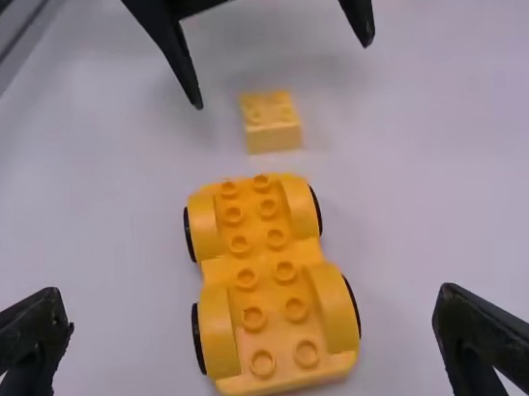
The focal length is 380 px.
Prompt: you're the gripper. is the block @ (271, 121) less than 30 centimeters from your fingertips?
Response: Yes.

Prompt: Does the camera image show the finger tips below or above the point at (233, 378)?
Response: Above.

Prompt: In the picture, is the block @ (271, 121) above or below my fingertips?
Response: Above.

